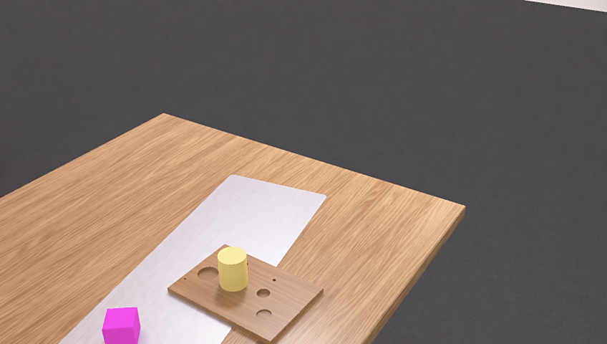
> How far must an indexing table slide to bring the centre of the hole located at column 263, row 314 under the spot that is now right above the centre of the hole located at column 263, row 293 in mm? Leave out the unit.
49
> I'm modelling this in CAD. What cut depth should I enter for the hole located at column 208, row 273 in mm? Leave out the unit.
7
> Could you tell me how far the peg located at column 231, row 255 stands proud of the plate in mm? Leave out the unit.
55
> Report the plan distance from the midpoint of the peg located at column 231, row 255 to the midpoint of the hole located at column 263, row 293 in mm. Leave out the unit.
56
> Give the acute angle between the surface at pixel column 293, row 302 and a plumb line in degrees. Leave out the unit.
90
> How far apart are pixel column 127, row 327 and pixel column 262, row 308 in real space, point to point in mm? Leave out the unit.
201
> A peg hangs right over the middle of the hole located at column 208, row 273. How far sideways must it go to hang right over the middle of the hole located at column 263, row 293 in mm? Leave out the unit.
105
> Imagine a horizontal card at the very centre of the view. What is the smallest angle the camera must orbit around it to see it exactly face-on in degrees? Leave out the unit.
59
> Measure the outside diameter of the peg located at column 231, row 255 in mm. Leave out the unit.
45
